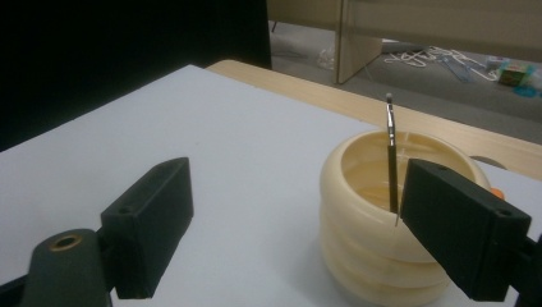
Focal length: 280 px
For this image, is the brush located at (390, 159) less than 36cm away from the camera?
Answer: yep
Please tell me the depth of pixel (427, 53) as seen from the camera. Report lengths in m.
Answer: I'd estimate 2.036m.
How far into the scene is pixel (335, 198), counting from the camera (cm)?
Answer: Around 17.4cm.
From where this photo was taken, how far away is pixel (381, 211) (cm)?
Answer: Maybe 15.4cm.
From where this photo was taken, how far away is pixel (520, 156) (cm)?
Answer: It's roughly 33.6cm from the lens.
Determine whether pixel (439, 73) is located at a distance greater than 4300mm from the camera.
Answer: nope
